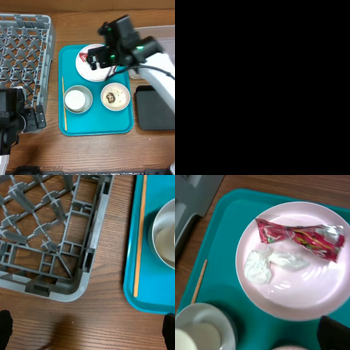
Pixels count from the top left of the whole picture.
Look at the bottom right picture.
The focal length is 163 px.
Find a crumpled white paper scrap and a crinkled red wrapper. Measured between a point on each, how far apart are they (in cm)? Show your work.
Crumpled white paper scrap: at (267, 264), depth ~ 27.2 cm
Crinkled red wrapper: at (301, 234), depth ~ 23.7 cm
Difference in the image plane ~ 6.2 cm
Depth difference = 27.2 - 23.7 = 3.5 cm
Total distance = sqrt(difference in the image plane**2 + depth difference**2) = sqrt(6.2**2 + 3.5**2) = 7.1 cm
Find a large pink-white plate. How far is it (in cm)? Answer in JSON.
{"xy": [316, 290], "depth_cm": 24.8}
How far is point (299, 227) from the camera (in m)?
0.249
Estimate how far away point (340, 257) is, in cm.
23.9
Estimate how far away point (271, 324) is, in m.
0.274
